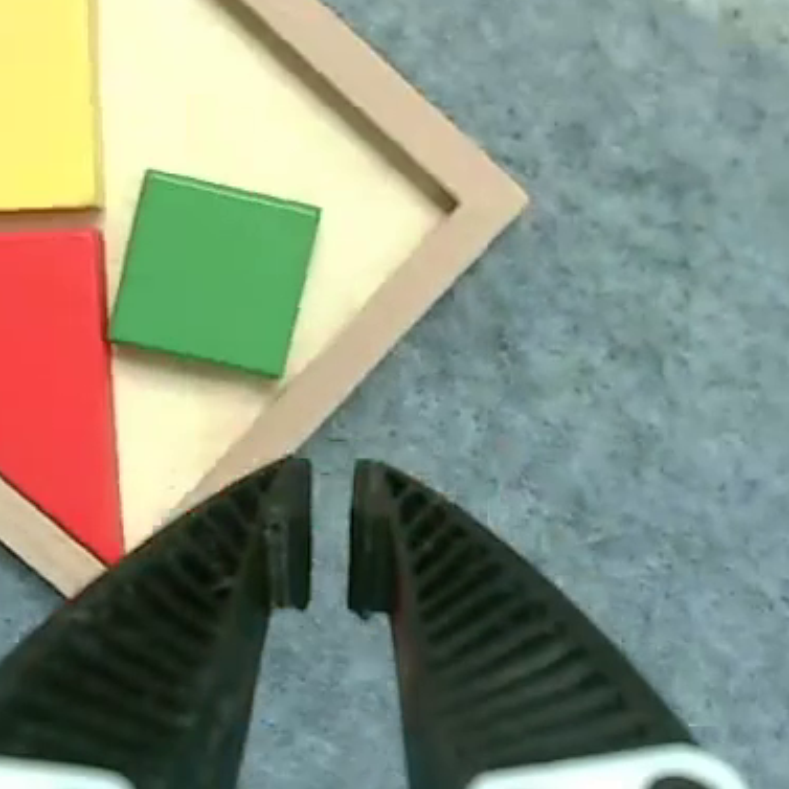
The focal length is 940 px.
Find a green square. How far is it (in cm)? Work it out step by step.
Pixel: (212, 271)
Endpoints: (127, 254), (302, 294)
Apparent size = sqrt((302 - 127)**2 + (294 - 254)**2) = 180 px
Physical size ~ 3.5 cm
Distance = focal length * physical size / apparent size = 940 * 3.5 / 180 = 18.3 cm
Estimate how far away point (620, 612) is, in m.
0.200
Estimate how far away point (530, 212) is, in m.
0.195
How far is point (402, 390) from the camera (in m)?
0.197
